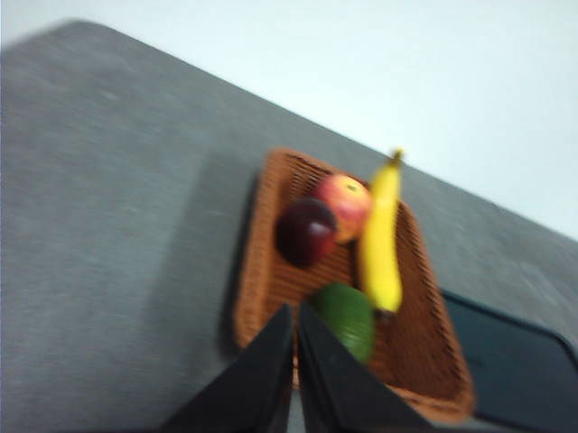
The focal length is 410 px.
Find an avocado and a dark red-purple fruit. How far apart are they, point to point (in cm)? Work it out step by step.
Avocado: at (345, 318), depth ≈ 31.6 cm
Dark red-purple fruit: at (304, 231), depth ≈ 38.5 cm
Offset in the image plane ≈ 7.2 cm
Depth offset = 38.5 − 31.6 = 6.9 cm
Total distance = √(offset in the image plane² + depth offset²) = √(7.2² + 6.9²) = 10.0 cm
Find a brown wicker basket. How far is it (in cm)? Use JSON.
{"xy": [420, 355], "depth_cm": 36.5}
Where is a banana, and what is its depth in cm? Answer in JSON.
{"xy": [381, 236], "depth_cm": 44.8}
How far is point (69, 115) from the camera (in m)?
0.45
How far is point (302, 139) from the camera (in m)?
0.68
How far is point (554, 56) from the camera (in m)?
0.68
